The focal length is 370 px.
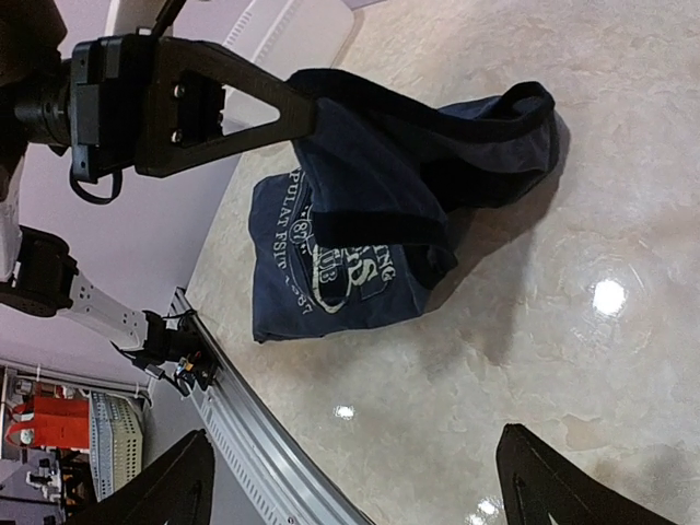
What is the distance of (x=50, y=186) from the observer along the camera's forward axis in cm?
57.2

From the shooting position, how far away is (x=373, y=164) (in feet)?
0.573

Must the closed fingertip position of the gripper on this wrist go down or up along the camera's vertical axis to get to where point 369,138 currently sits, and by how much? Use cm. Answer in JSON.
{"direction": "up", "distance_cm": 11.1}

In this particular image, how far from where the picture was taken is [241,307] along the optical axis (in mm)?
597

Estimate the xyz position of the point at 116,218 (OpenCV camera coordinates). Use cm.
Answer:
(-50.4, -9.2, 68.9)

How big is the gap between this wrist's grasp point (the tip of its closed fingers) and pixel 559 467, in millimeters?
53

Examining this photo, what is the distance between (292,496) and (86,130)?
45.1 centimetres

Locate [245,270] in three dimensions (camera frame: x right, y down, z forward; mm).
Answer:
(-181, 16, 620)

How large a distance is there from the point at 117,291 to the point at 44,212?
0.812 ft

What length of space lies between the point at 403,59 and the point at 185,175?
53.3 centimetres

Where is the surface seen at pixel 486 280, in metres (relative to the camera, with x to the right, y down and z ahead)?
(0.122, 0.017, 0.324)

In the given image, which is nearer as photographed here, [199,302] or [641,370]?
[641,370]

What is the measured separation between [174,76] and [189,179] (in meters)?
0.707

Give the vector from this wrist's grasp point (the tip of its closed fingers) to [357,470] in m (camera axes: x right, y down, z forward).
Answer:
(0.004, 0.171, 0.263)

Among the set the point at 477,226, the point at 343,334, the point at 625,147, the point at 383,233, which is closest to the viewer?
the point at 383,233

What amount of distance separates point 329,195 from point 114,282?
0.768 m

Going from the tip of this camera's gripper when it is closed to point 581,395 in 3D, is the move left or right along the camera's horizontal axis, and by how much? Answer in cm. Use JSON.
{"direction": "right", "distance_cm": 17.5}

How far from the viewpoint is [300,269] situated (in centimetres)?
45.2

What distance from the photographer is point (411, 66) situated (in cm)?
47.5

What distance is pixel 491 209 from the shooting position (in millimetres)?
339

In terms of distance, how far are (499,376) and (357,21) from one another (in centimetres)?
66.2

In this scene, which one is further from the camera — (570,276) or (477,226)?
(477,226)

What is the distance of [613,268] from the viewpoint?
0.246 m

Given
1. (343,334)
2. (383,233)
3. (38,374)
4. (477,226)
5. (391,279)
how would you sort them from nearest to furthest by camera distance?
(383,233) → (477,226) → (391,279) → (343,334) → (38,374)

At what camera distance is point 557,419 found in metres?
0.244

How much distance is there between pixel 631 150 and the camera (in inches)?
9.84

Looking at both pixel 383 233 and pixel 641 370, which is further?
pixel 641 370
